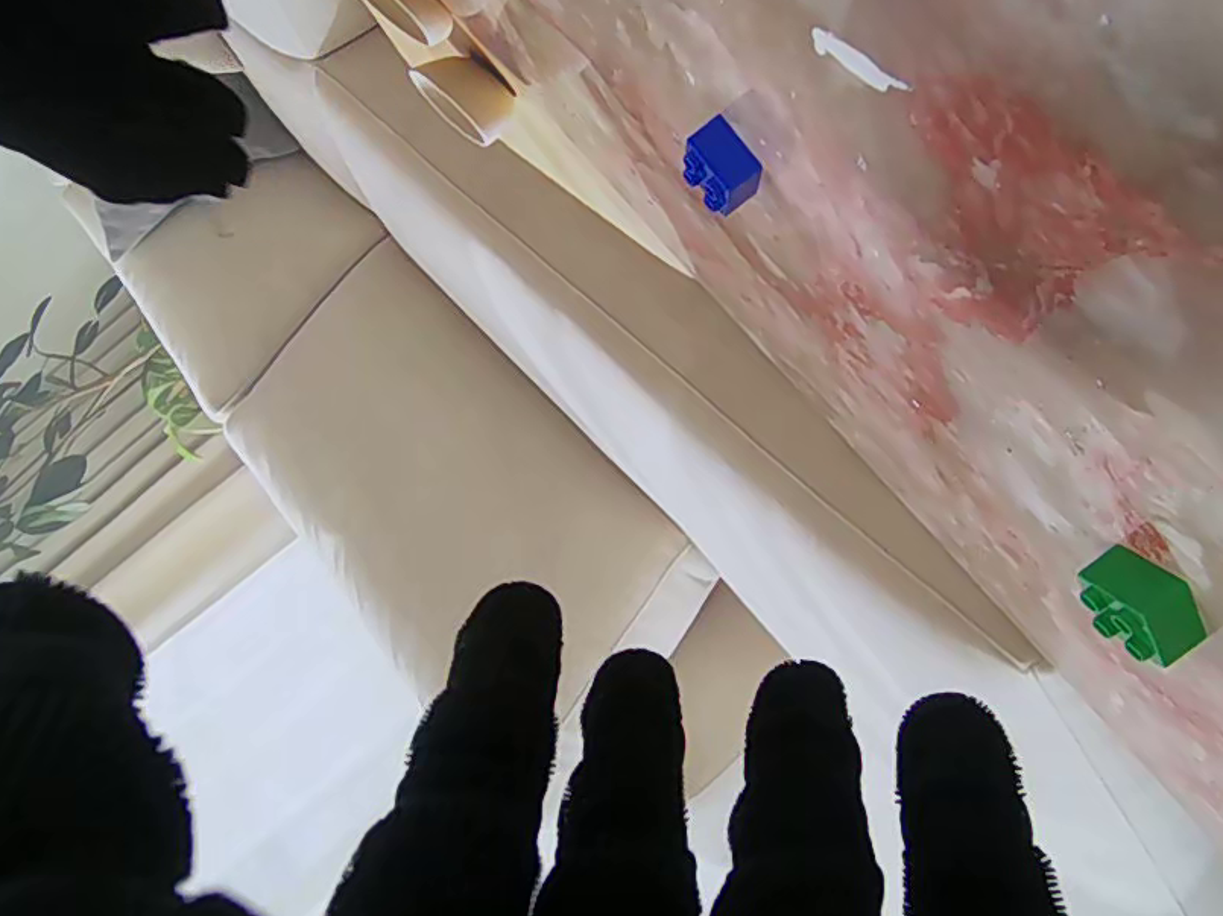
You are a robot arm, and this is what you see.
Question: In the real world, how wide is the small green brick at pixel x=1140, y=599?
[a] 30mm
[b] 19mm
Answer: a

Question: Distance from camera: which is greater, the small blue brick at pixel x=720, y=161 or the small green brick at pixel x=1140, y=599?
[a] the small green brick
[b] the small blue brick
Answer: b

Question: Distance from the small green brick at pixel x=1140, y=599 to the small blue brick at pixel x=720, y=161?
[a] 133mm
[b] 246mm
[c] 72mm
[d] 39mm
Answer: b

